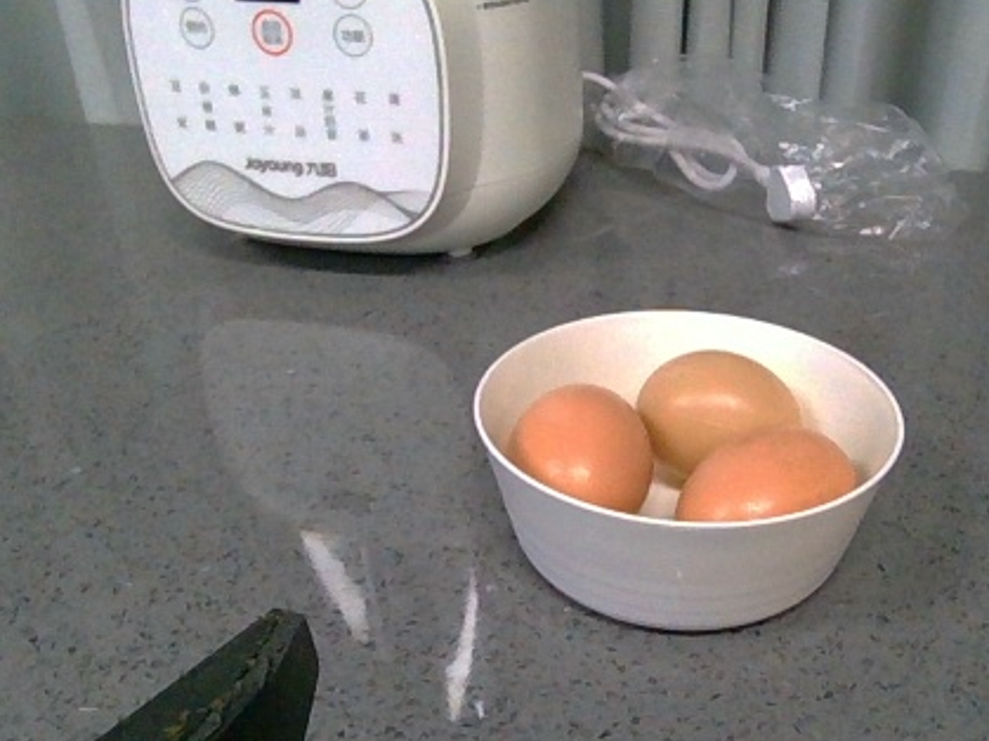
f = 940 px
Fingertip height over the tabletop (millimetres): 105
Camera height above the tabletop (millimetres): 176
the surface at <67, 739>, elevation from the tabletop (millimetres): 0
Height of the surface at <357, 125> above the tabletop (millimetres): 77
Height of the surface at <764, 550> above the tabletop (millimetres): 36
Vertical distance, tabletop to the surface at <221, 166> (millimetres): 55
